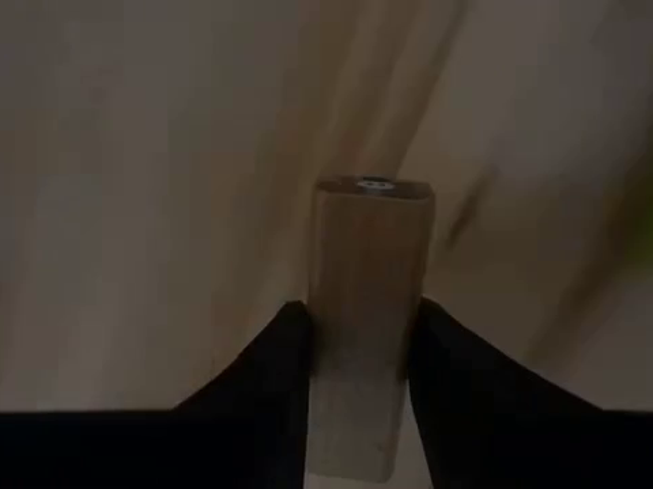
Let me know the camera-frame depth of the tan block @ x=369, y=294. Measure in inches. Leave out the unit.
3.8
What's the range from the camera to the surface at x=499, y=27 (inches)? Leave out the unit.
4.3
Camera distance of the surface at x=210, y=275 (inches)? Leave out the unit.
5.6
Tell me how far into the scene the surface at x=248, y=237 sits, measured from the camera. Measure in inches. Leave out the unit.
5.4
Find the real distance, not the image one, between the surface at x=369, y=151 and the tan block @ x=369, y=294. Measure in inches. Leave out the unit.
1.8
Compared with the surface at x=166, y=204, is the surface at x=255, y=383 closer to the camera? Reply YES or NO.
YES
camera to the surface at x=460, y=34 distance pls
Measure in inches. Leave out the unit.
4.4
